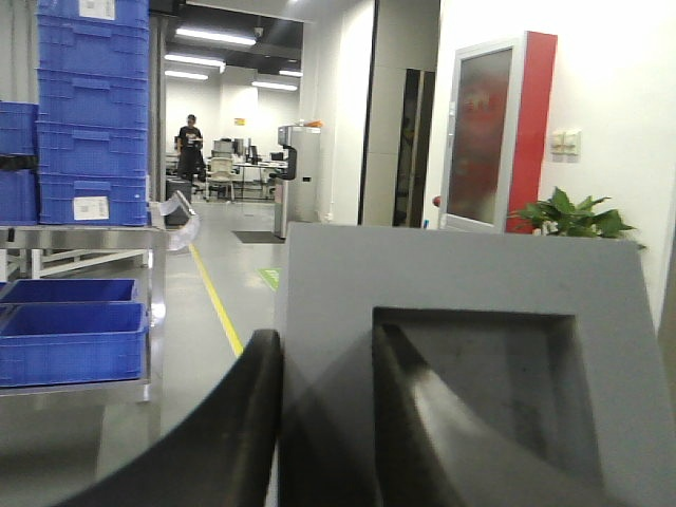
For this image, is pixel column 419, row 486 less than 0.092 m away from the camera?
Yes.

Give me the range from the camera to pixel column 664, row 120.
About 2.25 m.

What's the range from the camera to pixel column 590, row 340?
About 0.13 m.

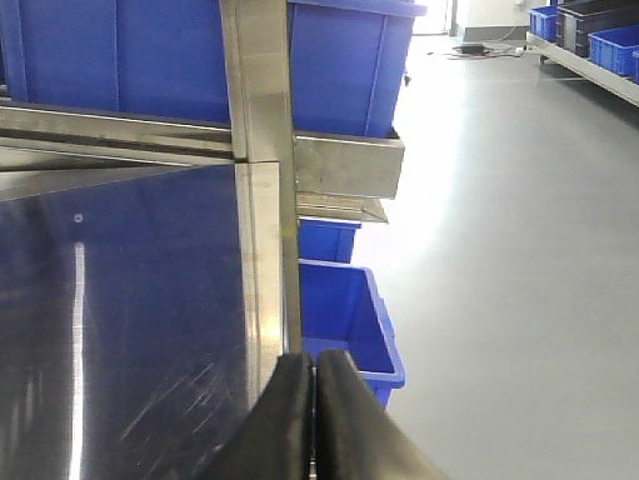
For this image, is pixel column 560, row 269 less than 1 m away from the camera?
No.

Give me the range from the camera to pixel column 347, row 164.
About 0.71 m.

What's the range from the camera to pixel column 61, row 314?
About 0.40 m.

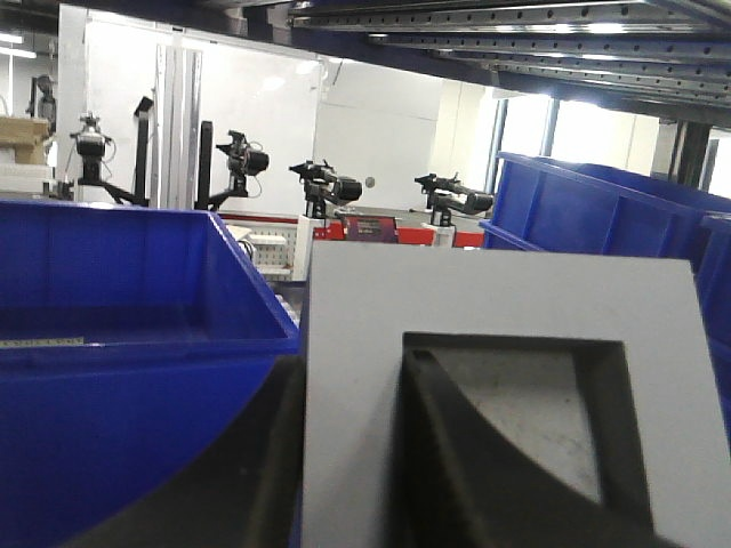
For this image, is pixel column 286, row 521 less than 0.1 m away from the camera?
Yes.

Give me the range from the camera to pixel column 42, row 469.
About 0.37 m.

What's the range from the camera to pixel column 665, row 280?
About 0.13 m.

